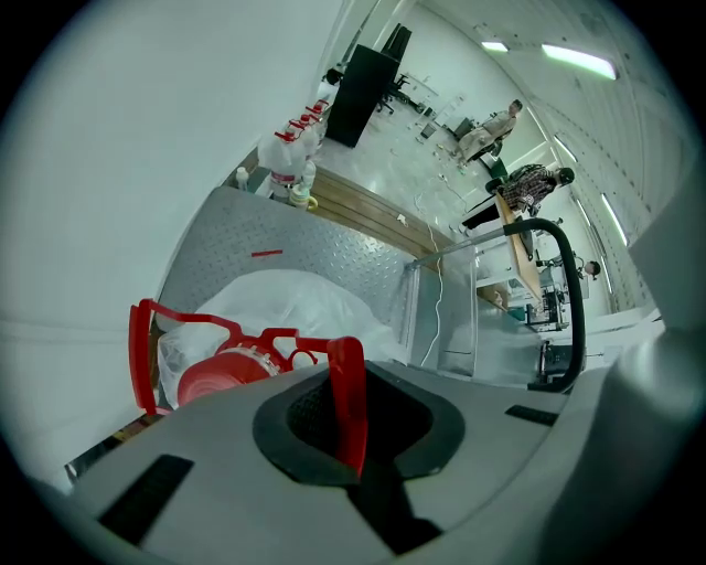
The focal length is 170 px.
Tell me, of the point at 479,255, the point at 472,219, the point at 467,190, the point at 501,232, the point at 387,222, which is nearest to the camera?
the point at 501,232

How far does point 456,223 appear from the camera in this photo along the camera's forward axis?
2.047 m

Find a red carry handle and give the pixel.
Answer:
(349, 398)

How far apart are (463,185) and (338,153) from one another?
8.489ft

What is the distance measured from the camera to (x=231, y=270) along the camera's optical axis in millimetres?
529

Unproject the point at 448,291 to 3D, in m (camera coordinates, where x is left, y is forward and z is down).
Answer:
(-0.361, 0.569, 0.037)

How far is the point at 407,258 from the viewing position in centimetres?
85.2

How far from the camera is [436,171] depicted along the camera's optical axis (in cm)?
227.0

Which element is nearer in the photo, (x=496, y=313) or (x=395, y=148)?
(x=496, y=313)

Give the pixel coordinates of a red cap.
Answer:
(216, 374)

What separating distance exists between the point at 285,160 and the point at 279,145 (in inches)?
3.91

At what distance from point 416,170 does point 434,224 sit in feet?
3.031

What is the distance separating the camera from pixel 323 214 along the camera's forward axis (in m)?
1.066

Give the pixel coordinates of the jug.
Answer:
(298, 302)

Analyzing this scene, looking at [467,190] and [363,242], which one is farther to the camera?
[467,190]

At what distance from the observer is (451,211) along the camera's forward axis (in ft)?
6.855

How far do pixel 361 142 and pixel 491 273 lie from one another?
8.684 ft

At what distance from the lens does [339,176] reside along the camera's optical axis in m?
1.296

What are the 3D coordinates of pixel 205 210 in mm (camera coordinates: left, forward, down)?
(603, 523, -297)

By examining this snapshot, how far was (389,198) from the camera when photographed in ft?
5.317
